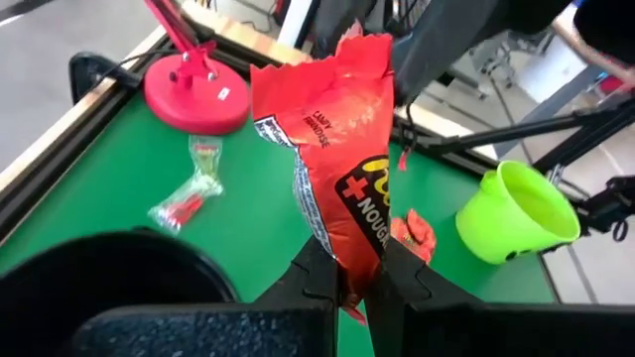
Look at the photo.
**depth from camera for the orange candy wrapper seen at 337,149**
about 7.2 centimetres

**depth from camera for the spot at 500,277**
about 50.9 centimetres

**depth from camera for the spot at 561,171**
about 61.8 centimetres

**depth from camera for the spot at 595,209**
about 73.1 centimetres

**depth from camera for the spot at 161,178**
about 37.1 centimetres

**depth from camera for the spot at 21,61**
about 135.6 centimetres

